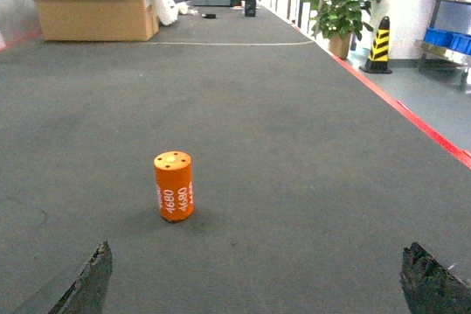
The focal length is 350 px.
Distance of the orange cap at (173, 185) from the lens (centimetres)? Approx. 41.3 cm.
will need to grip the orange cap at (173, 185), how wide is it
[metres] Approx. 0.043 m.
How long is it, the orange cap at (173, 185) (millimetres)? Approx. 87 mm.
